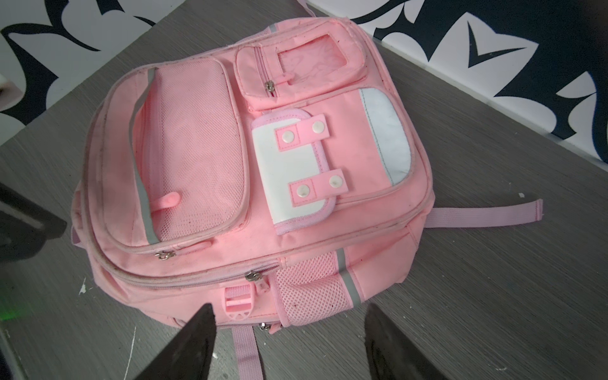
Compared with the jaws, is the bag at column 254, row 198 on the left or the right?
Left.
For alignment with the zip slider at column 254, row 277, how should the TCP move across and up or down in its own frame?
0.033 meters left, then 0.072 meters down.
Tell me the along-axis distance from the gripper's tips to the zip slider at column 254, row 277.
0.085 meters.
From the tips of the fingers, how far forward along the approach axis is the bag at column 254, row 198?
0.127 meters.
